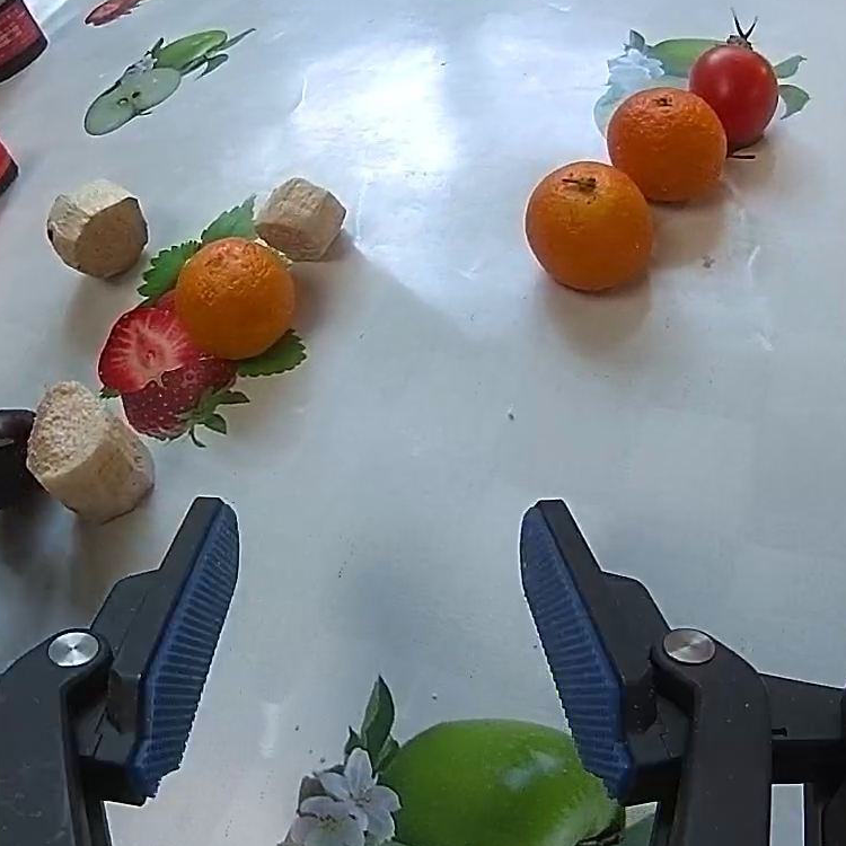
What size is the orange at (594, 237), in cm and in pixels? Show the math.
Real size ≈ 3.4 cm
Edges: (560, 168), (618, 284)
Size in pixels = √((618 - 560)² + (284 - 168)²) = 130 px
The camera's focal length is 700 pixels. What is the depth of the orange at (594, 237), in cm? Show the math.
Distance from the camera = focal length · real size / size in pixels = 700 · 3.4 / 130 = 18.3 cm
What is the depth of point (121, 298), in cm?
23.7
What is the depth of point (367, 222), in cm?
22.5
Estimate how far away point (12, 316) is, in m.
0.251
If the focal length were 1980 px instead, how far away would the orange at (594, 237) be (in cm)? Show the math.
Distance from the camera = focal length · real size / size in pixels = 1980 · 3.4 / 130 = 51.8 cm
